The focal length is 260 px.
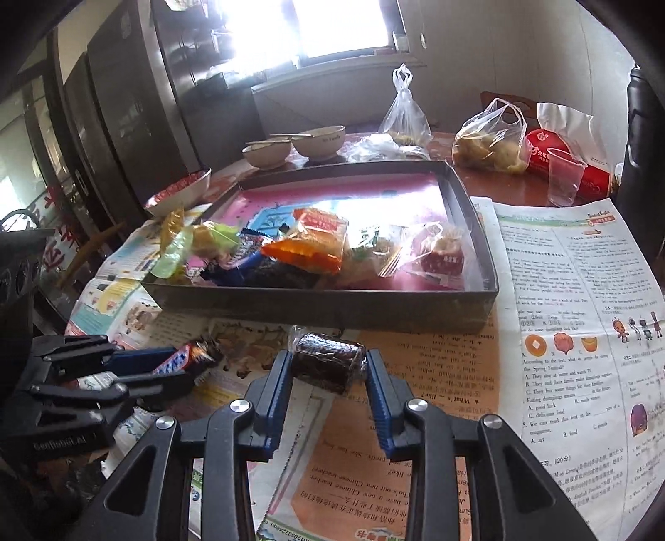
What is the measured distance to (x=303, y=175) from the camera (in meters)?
0.330

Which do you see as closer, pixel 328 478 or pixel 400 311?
pixel 328 478

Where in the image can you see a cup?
[562, 177]

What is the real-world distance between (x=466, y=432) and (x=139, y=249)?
1.733ft

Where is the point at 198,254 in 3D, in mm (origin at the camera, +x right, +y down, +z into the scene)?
(-115, -32, 201)

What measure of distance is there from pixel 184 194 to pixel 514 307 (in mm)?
529

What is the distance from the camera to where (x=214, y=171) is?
92.7cm

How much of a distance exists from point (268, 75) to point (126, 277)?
1309 mm

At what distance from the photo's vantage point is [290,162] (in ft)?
1.708

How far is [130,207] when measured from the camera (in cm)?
100.2

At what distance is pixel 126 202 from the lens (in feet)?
3.238

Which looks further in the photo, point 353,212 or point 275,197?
point 275,197

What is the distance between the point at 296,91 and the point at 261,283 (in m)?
1.356

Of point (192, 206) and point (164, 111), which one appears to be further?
point (164, 111)

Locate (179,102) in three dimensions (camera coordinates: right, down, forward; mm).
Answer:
(-576, -718, 645)

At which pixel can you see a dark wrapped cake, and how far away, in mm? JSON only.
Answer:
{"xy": [326, 364], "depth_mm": 109}

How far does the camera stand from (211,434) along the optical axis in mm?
63

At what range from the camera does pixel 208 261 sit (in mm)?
212

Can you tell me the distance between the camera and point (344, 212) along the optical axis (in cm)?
26.8
